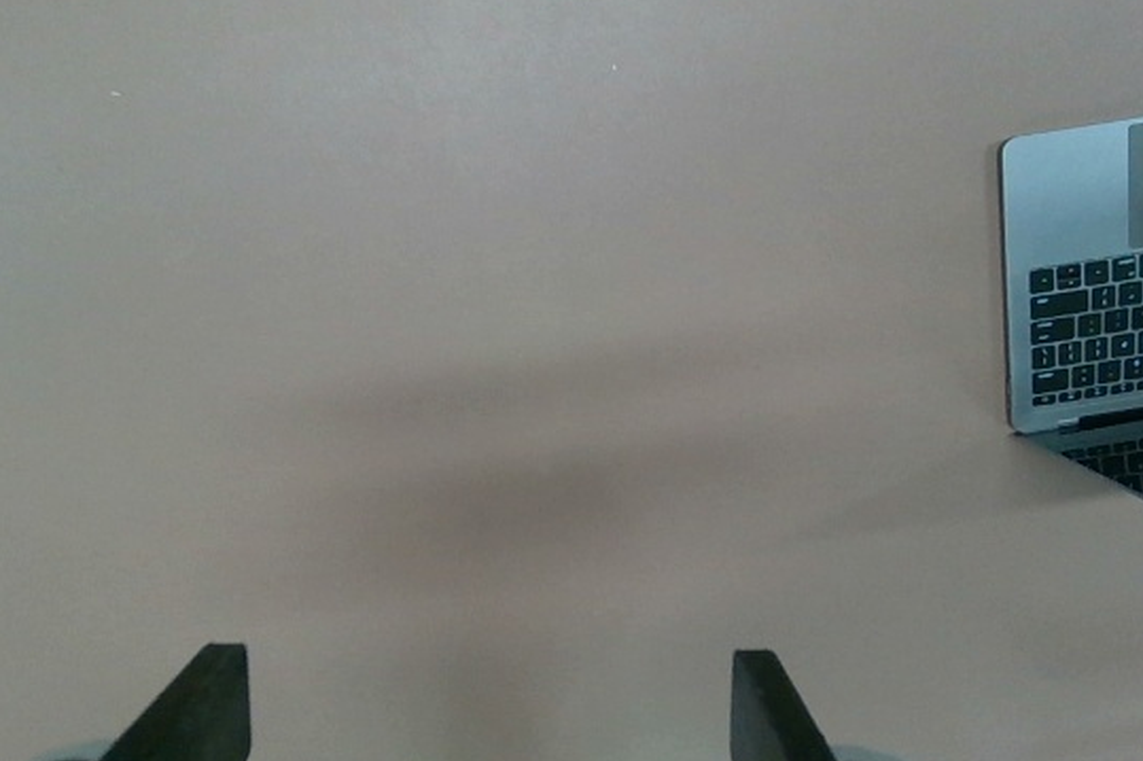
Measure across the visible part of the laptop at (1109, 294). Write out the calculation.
True size: about 23.5 cm
Opposite edges: (1109, 124), (1109, 475)
Size in the image = 475 - 124 = 351 px
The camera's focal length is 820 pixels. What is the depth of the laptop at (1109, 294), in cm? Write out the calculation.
Depth = focal length * true size / size in the image = 820 * 23.5 / 351 = 54.9 cm
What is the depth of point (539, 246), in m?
0.563
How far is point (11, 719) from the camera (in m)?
0.637
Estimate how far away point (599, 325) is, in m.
0.575
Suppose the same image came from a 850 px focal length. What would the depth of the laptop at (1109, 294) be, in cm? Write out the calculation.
Depth = focal length * true size / size in the image = 850 * 23.5 / 351 = 56.9 cm
